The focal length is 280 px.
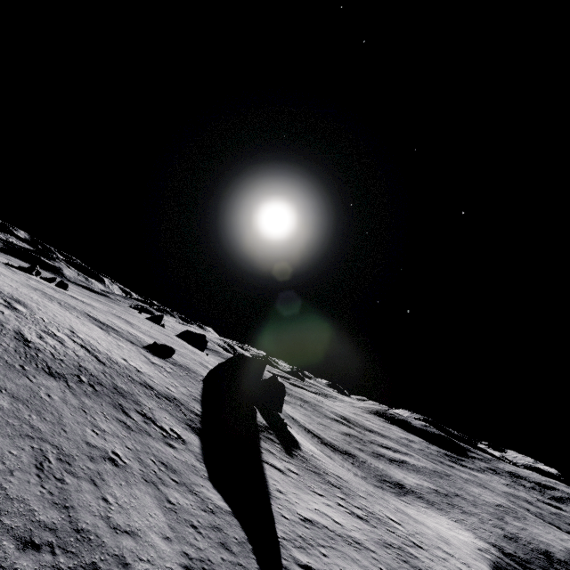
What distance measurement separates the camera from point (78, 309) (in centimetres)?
3634

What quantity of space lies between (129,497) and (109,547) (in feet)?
7.69

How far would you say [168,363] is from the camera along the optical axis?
34.7 metres

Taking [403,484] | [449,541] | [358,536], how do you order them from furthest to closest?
[403,484]
[449,541]
[358,536]

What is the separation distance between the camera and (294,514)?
16.2 m

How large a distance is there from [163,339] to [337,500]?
45901 millimetres

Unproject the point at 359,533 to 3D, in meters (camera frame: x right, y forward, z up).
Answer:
(4.64, 17.78, -15.53)

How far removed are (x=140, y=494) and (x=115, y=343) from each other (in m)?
21.2

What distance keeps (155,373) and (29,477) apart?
19.3 metres

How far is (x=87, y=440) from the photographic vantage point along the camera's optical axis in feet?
38.3

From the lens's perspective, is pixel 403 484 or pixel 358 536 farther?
pixel 403 484

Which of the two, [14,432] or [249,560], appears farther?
[249,560]

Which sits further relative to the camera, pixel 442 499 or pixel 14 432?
pixel 442 499

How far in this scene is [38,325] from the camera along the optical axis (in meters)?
19.6

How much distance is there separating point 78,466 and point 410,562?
19.8m

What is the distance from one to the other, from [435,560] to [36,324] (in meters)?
31.9

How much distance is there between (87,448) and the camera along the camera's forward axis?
11234 mm

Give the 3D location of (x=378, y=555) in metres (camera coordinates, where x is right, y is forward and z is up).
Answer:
(5.33, 16.33, -15.49)

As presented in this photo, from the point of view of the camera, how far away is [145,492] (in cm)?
1106

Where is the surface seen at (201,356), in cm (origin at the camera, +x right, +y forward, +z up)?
(-2018, 6906, -1737)

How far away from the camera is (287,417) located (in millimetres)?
71125

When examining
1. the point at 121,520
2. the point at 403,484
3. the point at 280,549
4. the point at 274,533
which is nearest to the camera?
the point at 121,520

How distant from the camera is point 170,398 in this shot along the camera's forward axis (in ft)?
74.8
